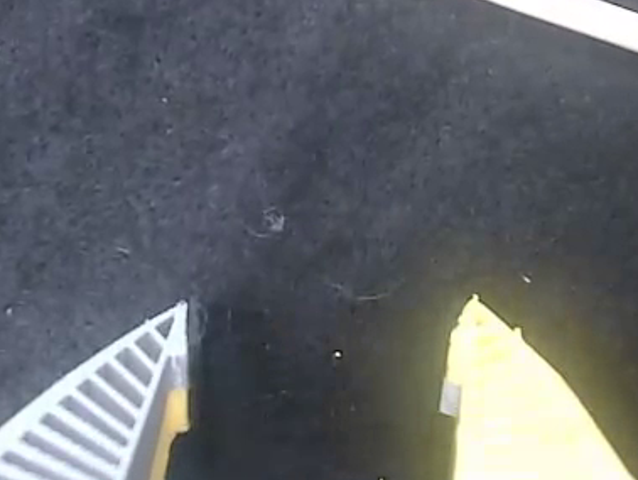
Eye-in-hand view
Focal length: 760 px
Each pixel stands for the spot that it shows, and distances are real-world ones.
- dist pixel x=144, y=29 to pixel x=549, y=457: 78 mm
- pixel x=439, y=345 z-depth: 112 mm
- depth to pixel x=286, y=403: 111 mm
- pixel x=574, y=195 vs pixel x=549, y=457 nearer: pixel x=549, y=457
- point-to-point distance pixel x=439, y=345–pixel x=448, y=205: 20 mm
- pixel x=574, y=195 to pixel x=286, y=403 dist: 52 mm
